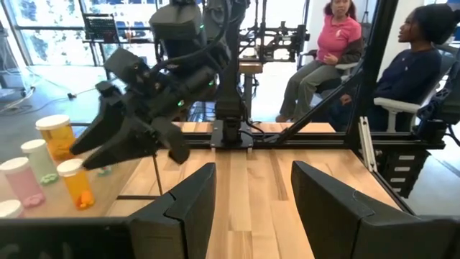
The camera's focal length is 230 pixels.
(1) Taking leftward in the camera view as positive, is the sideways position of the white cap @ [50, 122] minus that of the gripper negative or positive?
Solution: positive
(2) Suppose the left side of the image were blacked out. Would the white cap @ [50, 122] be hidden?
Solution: yes
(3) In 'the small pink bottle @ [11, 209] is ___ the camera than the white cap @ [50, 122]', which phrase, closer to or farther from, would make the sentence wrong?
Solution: farther from
